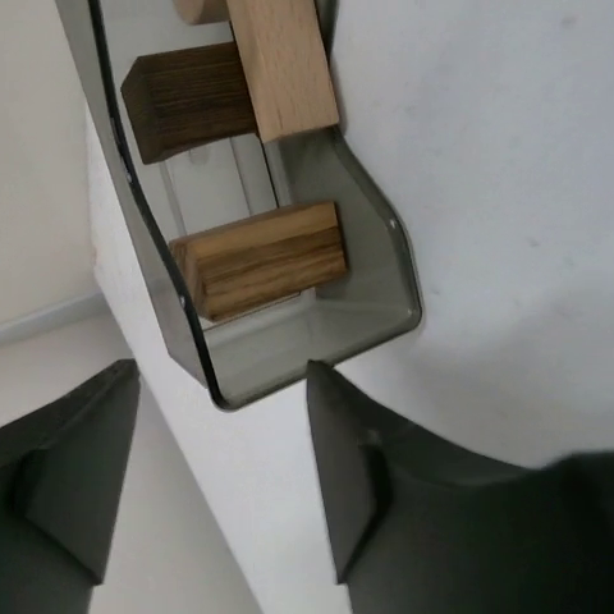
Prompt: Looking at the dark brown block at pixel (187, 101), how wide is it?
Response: 1.6 in

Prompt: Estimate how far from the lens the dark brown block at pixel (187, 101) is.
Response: 6.4 in

